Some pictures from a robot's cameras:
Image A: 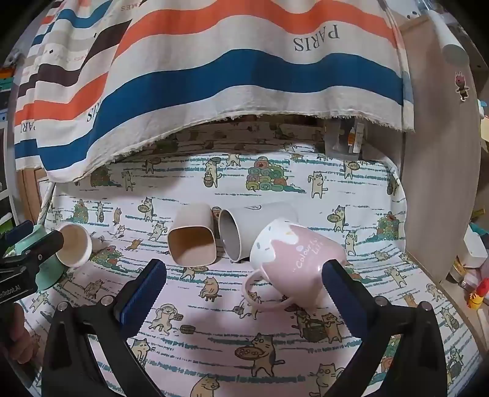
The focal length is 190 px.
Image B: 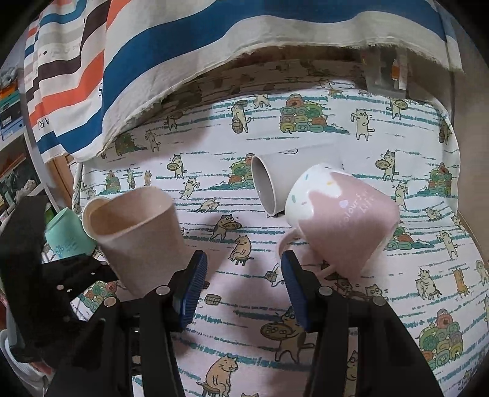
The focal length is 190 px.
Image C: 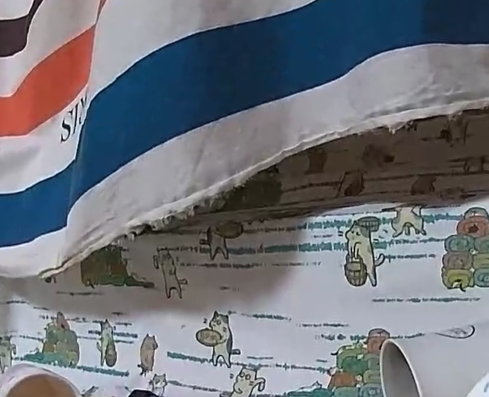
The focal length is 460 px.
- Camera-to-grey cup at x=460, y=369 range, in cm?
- 23.3 cm
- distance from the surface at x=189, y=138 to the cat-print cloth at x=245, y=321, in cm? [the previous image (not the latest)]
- 30.7 cm
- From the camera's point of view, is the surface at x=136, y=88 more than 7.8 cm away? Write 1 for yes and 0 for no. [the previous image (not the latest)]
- 1
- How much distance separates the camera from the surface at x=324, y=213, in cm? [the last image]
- 38.4 cm
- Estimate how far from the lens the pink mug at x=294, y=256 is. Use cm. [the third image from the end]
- 18.0 cm
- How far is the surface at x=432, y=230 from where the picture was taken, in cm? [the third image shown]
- 32.7 cm
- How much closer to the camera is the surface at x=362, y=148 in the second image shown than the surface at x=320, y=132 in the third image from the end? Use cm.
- 19.9 cm
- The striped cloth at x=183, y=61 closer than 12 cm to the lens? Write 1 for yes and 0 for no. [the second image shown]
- 0
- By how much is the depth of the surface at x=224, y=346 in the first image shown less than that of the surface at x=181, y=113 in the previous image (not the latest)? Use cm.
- 15.6 cm
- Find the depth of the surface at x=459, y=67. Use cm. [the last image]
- 26.8 cm
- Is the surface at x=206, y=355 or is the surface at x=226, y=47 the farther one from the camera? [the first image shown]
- the surface at x=226, y=47
